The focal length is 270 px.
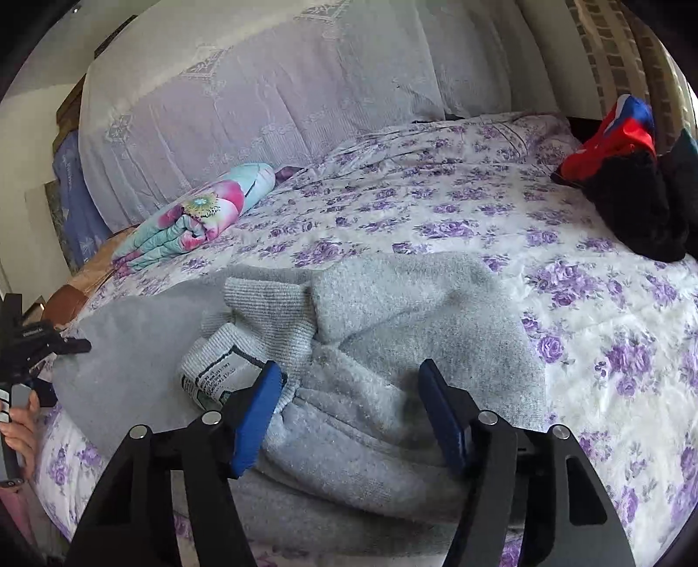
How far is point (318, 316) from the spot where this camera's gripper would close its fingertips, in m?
0.033

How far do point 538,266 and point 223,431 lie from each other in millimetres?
256

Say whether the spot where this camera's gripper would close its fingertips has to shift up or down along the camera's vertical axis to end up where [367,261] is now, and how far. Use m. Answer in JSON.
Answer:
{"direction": "up", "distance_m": 0.058}

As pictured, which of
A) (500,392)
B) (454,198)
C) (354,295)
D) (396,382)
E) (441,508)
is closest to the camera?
(441,508)

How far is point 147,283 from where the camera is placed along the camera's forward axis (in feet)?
1.417

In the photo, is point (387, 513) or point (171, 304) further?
point (171, 304)

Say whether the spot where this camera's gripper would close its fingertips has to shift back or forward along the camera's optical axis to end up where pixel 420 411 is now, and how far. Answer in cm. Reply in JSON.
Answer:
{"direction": "back", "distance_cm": 2.3}

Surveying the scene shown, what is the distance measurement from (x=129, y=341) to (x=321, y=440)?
276 millimetres

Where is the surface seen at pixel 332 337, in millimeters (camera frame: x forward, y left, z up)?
(137, 9, -21)

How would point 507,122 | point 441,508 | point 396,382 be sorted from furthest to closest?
point 507,122 > point 396,382 > point 441,508

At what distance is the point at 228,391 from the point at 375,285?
0.327 feet

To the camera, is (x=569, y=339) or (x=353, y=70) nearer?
(x=569, y=339)

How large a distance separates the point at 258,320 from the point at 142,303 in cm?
22.8

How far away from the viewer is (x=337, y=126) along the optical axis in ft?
2.350

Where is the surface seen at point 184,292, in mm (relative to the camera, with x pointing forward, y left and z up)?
(275, 197, 7)

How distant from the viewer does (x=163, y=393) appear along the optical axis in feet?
0.558

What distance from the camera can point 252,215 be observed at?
2.140ft

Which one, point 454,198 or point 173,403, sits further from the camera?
point 454,198

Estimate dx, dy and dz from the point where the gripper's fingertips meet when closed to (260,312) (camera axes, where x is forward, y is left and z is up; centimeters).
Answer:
(2.3, 5.4, 2.8)

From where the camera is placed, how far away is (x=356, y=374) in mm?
120

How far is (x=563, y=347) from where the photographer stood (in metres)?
0.125

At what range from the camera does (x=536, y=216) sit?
11.27 inches

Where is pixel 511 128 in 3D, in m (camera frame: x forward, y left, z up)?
(0.547, -0.456, 0.480)

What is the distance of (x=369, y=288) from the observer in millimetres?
148

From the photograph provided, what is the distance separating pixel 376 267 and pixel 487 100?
84.8 cm

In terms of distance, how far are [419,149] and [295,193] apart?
0.365m

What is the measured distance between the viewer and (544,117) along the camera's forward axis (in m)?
0.520
